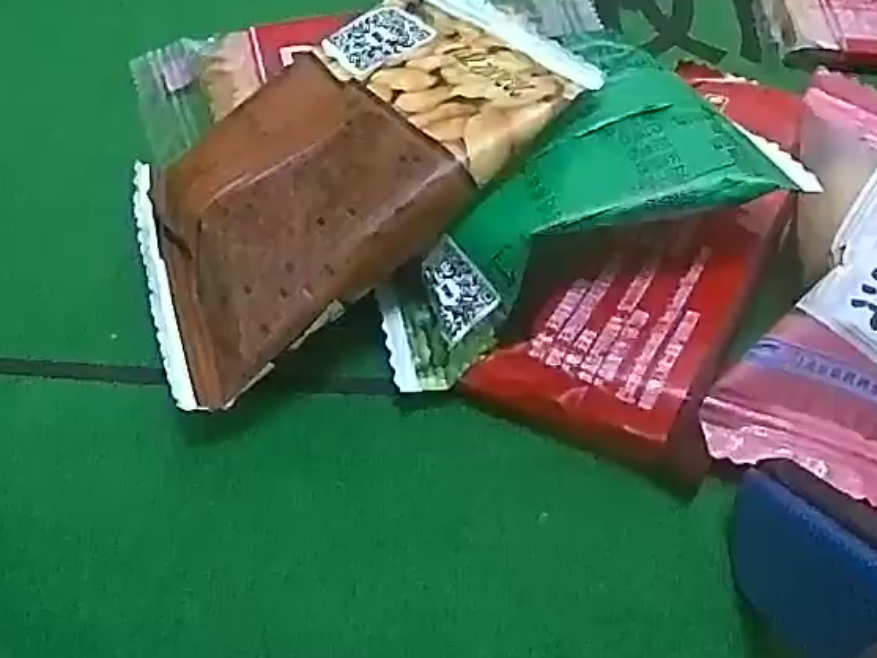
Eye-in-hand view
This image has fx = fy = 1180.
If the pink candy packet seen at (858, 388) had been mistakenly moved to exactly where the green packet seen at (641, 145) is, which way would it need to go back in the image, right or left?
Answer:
right
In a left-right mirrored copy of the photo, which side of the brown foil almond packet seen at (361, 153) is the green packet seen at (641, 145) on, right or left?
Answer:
left
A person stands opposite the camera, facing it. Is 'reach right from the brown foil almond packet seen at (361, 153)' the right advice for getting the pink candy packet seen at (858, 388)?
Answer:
no
